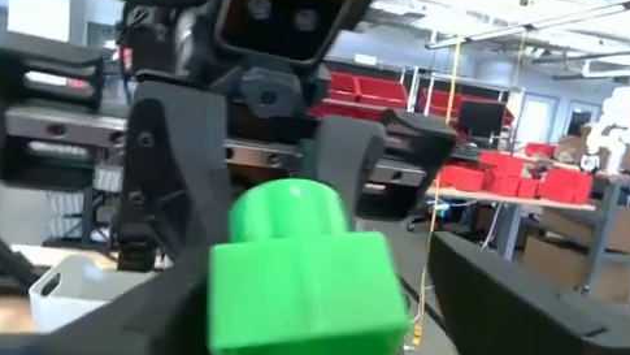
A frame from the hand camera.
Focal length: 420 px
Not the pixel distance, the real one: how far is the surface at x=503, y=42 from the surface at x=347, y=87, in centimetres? 201.1 cm
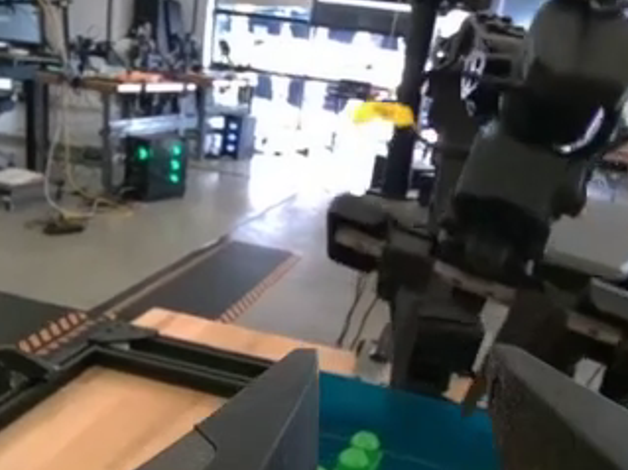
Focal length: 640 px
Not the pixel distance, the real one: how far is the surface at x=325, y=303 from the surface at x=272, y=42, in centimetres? 296.0 cm
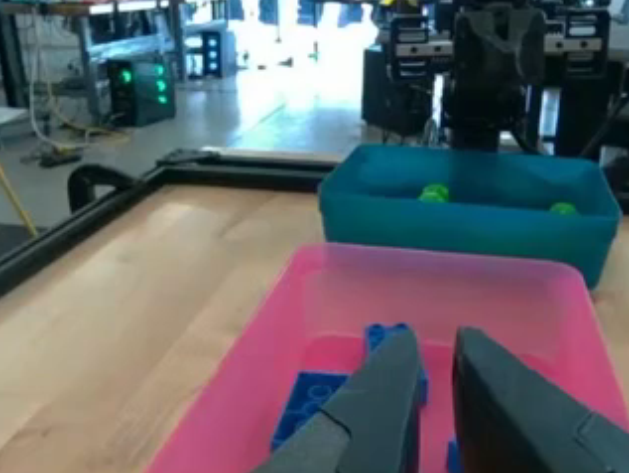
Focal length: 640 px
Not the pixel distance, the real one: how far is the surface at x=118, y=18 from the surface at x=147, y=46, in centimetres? 27.8 cm
